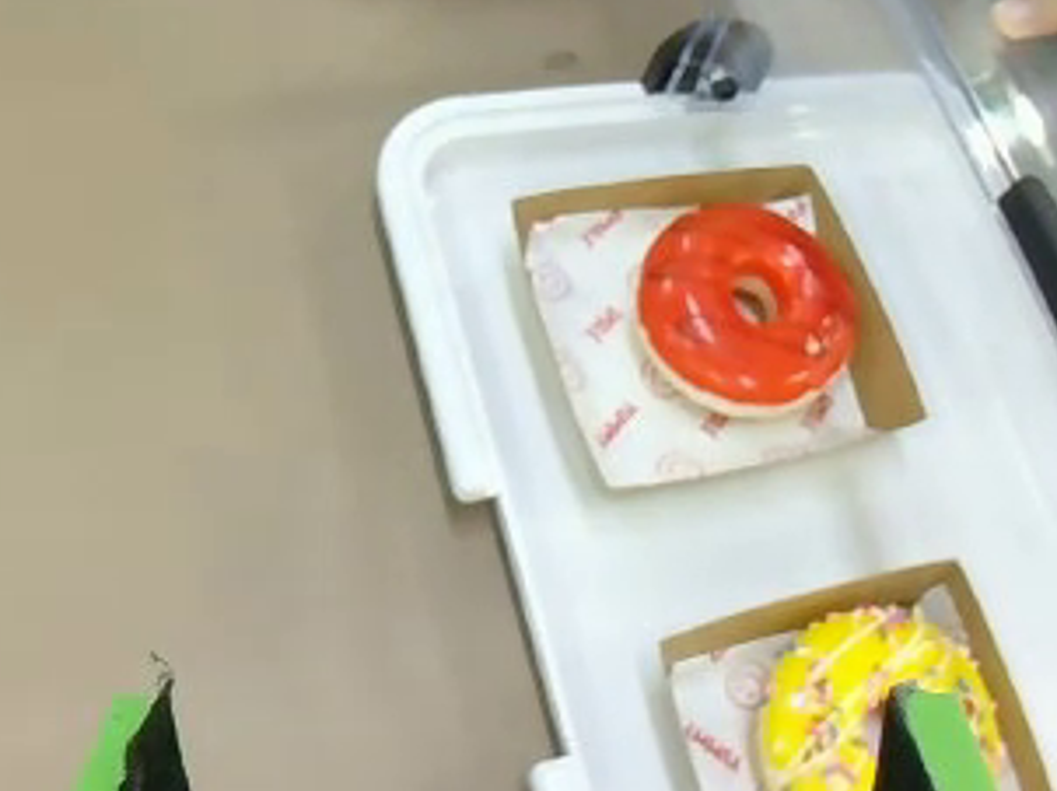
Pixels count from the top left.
Input: Could the gripper sweep through the whole left half of the photo and hit the red donut near column 750, row 323?
Output: no
Input: Suppose you tipped the photo onto its side so its top edge faced right. Which of the yellow donut near column 848, row 659 or the red donut near column 750, row 323 would sit nearer the right edge?
Output: the red donut
